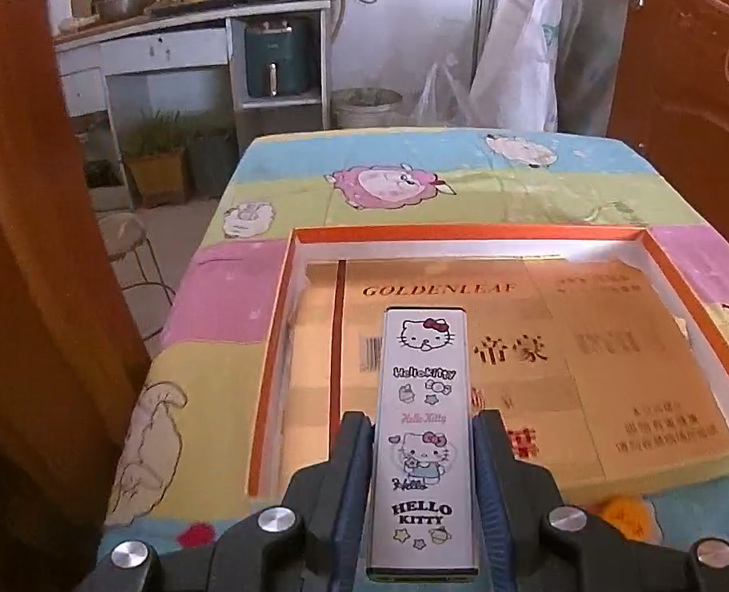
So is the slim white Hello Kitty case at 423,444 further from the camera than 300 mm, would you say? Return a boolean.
false
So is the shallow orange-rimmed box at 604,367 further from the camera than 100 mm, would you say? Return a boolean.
true
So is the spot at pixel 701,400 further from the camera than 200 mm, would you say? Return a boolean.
true
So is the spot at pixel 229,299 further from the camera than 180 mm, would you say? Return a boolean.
true
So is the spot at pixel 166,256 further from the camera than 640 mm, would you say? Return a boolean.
true
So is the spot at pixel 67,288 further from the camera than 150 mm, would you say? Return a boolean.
true
